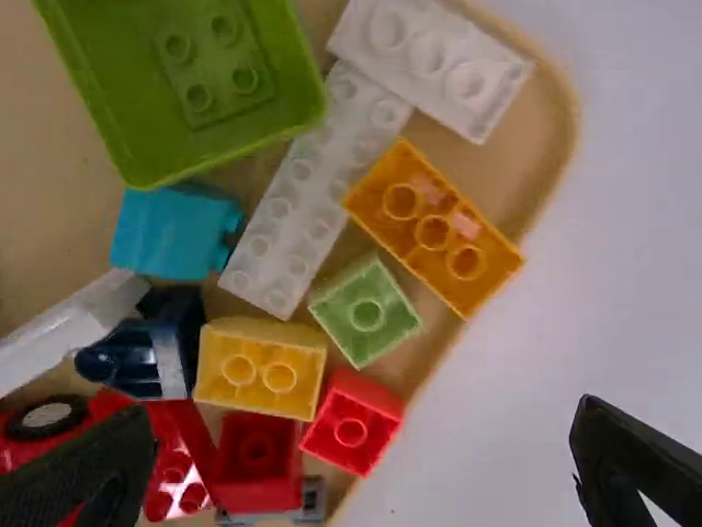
**How far apart are the spot at [596, 260] and the light green brick @ [365, 312] in real space, point to point? In cm, please. Round it.**
10 centimeters

**What is the depth value of the orange brick @ [434, 231]? In cm, please. Round it.**
15 centimeters

**i need the depth for the yellow brick @ [261, 368]
In cm, please. Round it.**
17 centimeters

**Tell me how far into the scene the spot at [326, 338] sits, measured from the camera. In cm, please. Round it.**
17 centimeters

**How far is the light green brick @ [365, 312] from me, looking through this camera? In cm, please. Round it.**
16 centimeters

**Which is farther out, the spot at [298, 250] or the spot at [431, 445]?**
The spot at [431, 445]

**How far away from the viewer does the spot at [638, 383] sit? In cm, please. Round it.**
20 centimeters

